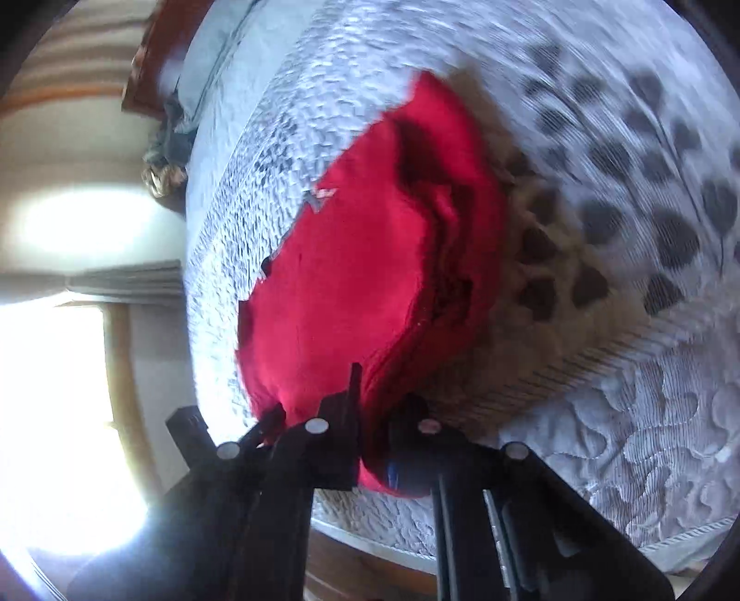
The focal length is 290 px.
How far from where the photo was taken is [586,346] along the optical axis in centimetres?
11.9

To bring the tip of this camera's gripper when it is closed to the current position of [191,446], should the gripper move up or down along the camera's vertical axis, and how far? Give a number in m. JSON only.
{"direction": "down", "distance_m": 0.130}

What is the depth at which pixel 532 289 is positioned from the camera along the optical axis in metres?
0.141

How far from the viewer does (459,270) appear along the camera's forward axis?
0.514ft

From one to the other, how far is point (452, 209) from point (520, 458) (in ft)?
0.446

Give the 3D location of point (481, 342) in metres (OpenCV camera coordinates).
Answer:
(0.068, 0.024, 0.167)

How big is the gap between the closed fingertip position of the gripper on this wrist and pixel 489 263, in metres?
0.093

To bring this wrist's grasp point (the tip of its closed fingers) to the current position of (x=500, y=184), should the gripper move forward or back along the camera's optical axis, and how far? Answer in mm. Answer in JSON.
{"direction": "forward", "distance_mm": 24}

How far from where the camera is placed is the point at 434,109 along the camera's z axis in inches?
6.41

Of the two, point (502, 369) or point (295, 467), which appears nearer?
point (295, 467)

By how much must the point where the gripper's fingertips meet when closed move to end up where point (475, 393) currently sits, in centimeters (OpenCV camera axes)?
(6.6, 2.1, 4.0)

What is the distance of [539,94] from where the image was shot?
0.118 m

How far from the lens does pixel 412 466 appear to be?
0.072 metres

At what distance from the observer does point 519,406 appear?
147 millimetres

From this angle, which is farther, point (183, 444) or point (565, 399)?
point (183, 444)

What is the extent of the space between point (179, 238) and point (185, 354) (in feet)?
2.562

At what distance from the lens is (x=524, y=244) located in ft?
0.469

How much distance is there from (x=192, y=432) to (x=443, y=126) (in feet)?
1.276

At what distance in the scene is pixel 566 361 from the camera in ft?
0.417

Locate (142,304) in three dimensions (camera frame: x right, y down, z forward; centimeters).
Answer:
(-133.0, 0.5, 126.6)

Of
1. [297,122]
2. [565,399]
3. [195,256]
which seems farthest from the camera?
[195,256]

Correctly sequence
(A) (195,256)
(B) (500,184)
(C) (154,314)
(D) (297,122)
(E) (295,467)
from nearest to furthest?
(E) (295,467) → (B) (500,184) → (D) (297,122) → (A) (195,256) → (C) (154,314)

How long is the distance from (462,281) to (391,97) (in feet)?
0.651

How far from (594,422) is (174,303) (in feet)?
5.638

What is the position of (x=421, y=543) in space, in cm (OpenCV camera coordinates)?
(5.1, 24.3, 21.0)

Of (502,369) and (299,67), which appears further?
(299,67)

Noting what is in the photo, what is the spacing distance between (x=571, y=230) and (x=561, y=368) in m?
0.076
